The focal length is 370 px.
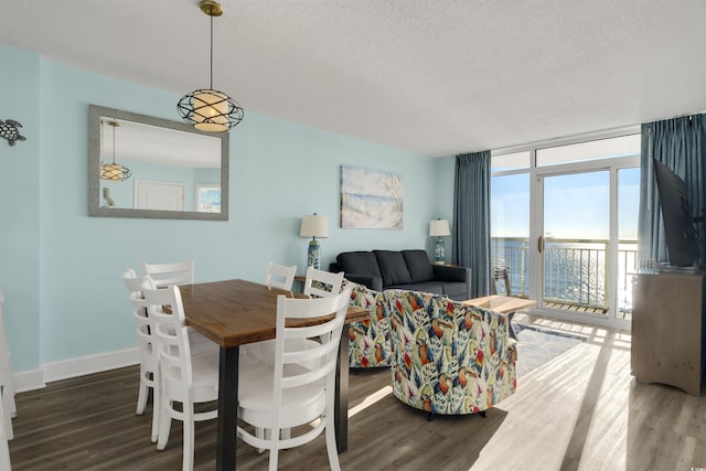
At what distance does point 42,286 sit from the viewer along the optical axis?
2908 mm

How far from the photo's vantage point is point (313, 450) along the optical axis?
6.72 ft

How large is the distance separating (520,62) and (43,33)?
132 inches

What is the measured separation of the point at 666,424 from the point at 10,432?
387cm

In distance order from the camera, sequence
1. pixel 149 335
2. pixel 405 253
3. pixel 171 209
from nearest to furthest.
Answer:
1. pixel 149 335
2. pixel 171 209
3. pixel 405 253

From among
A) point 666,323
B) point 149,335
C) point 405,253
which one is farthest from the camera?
point 405,253

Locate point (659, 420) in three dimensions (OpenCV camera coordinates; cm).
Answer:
(195, 118, 239)

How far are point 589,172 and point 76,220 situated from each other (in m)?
5.71

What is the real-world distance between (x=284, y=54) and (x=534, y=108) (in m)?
2.60

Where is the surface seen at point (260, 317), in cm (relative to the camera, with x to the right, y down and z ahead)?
(-45, 40, 182)

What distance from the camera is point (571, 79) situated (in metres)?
3.11

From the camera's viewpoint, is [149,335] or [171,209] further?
[171,209]

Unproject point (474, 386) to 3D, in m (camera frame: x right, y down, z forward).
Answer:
(0.74, 0.92, 2.29)

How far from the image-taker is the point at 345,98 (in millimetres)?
3643

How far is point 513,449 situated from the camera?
2059 millimetres

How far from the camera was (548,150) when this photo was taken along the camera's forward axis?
17.4 ft

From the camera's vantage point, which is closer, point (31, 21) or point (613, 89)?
point (31, 21)

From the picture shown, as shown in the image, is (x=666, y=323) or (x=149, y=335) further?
(x=666, y=323)

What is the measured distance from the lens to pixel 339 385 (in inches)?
78.8

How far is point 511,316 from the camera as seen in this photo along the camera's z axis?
303cm

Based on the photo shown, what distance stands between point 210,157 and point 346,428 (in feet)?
9.51

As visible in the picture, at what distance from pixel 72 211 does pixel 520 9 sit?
353cm

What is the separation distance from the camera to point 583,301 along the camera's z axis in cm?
515
